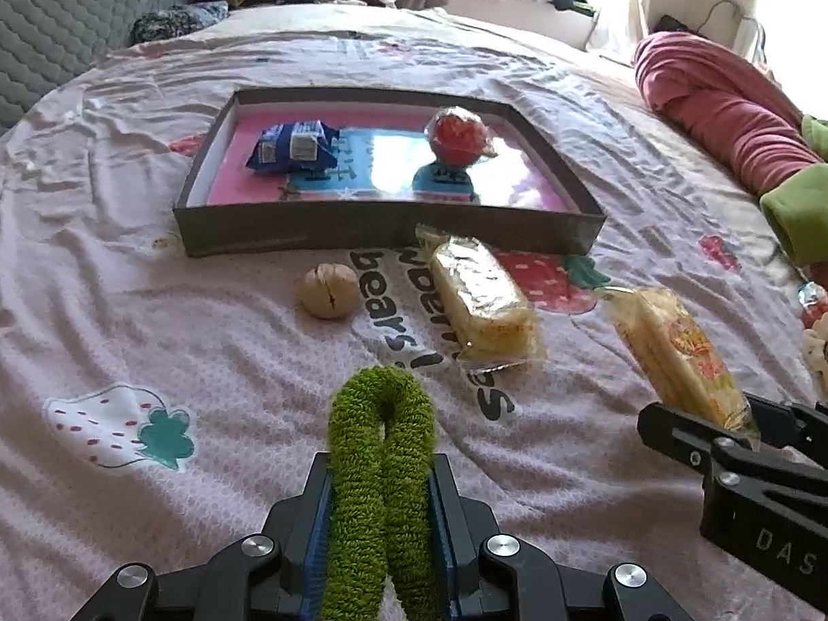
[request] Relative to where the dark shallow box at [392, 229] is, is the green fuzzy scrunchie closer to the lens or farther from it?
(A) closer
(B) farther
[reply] A
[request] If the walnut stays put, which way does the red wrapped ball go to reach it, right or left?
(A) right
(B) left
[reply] B
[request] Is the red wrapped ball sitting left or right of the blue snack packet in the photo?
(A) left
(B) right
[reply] B
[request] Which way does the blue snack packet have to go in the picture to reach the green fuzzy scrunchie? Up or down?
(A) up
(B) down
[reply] B
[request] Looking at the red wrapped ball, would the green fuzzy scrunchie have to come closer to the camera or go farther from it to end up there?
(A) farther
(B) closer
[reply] A
